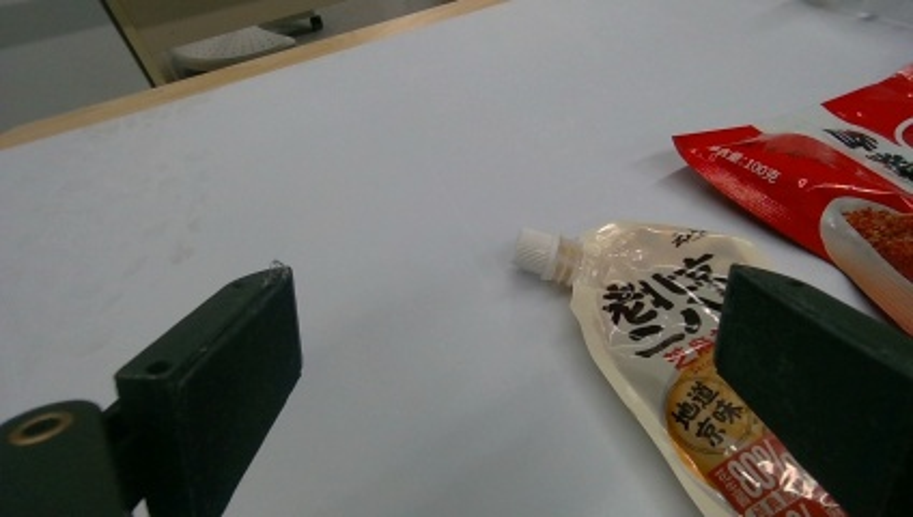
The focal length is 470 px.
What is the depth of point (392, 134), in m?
0.30
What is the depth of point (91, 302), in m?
0.22
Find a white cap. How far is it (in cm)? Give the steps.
Position in the image: (537, 242)
Opposite edges: (514, 248), (554, 258)
Span in the image = √((554 - 514)² + (258 - 248)²) = 41 px
True span ≈ 1.7 cm
Depth = focal length × true span / span in the image = 470 × 1.7 / 41 = 19.5 cm
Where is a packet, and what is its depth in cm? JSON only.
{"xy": [644, 272], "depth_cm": 20.0}
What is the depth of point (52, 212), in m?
0.27
